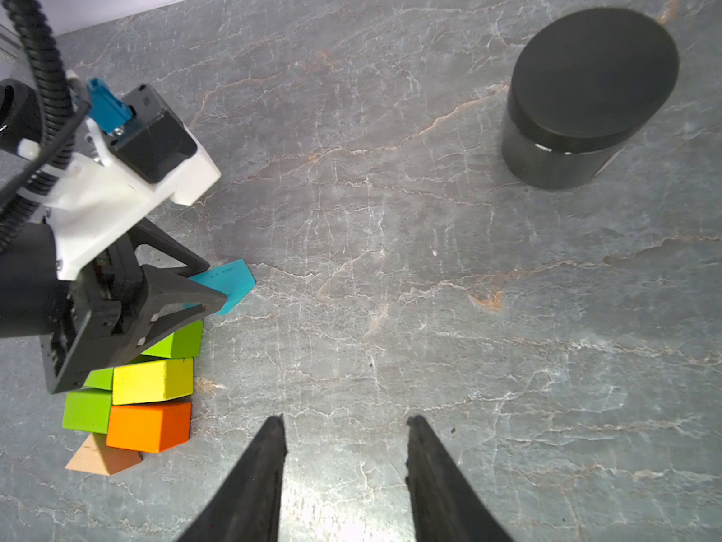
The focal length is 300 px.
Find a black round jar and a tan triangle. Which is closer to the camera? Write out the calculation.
Black round jar: pixel (582, 98), depth ≈ 15.3 cm
Tan triangle: pixel (99, 457), depth ≈ 25.1 cm
Depths: 15.3 < 25.1
Closer: black round jar
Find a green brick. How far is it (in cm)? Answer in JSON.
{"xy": [180, 342], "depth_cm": 25.6}
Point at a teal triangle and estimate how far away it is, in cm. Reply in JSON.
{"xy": [232, 281], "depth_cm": 25.0}
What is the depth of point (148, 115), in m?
0.131
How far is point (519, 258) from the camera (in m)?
0.201
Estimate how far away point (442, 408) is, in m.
0.199
